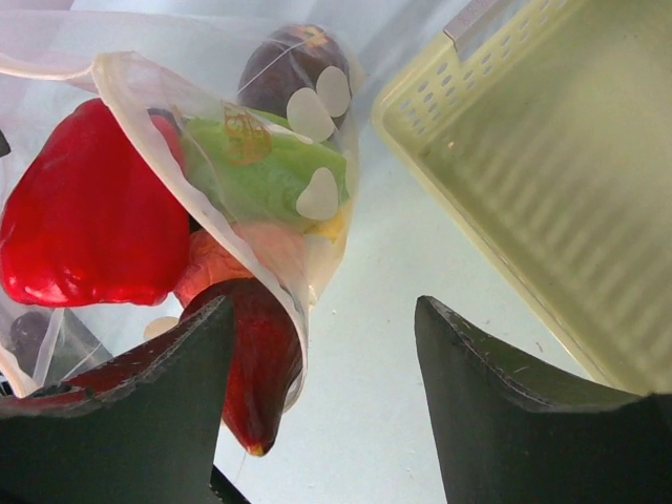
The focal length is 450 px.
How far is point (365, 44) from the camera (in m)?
0.356
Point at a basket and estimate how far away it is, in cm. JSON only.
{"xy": [571, 118], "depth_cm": 29.9}
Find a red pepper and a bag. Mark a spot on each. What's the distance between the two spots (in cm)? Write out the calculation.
Red pepper: at (91, 246), depth: about 16.5 cm
Bag: at (249, 81), depth: about 24.1 cm
Gap in the image plane: about 10.0 cm
Depth gap = 24.1 - 16.5 = 7.6 cm
Distance = sqrt(gap in the image plane^2 + depth gap^2) = sqrt(10.0^2 + 7.6^2) = 12.6 cm
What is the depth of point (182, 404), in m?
0.095
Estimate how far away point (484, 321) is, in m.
0.315
